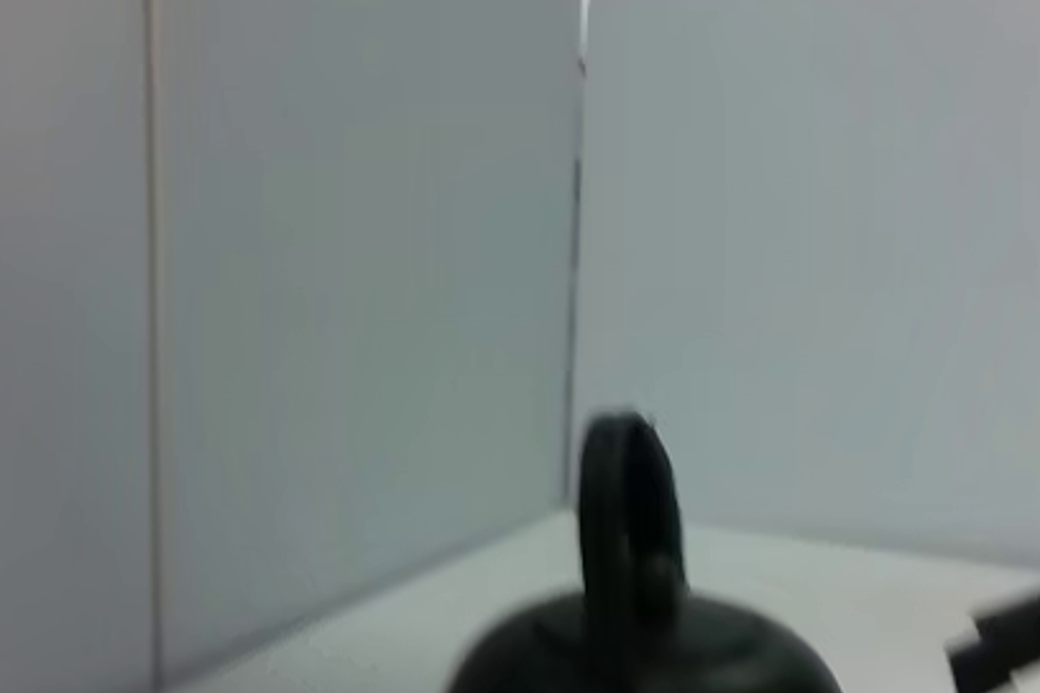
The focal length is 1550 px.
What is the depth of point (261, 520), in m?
0.74
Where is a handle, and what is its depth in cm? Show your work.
Pixel: (629, 525)
Endpoints: (622, 412), (638, 650)
Size in the image = sqrt((638 - 622)^2 + (650 - 412)^2) = 239 px
Actual size ≈ 7.4 cm
Depth = focal length * actual size / size in the image = 1550 * 7.4 / 239 = 48.0 cm
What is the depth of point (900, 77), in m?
0.88
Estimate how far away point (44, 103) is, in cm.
59.1
